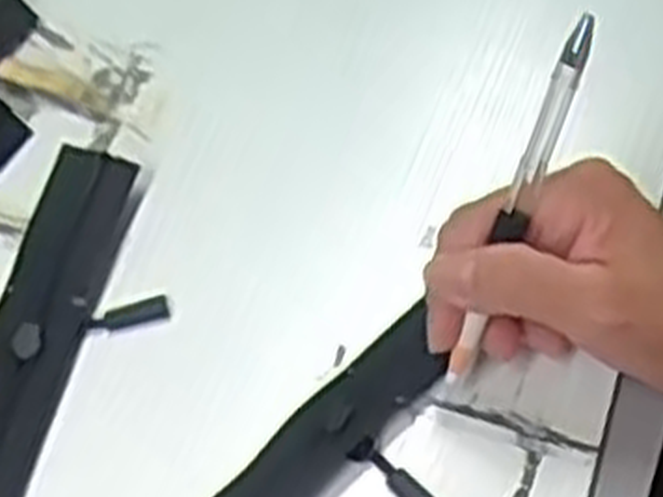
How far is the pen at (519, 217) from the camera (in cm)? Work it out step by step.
Edges: (590, 13), (450, 381)
Real span across the line of sight: about 13.0 cm
Span in pixels = sqrt((590 - 450)^2 + (381 - 13)^2) = 394 px
Focal length: about 1310 px
Distance = focal length * real span / span in pixels = 1310 * 13.0 / 394 = 43.2 cm
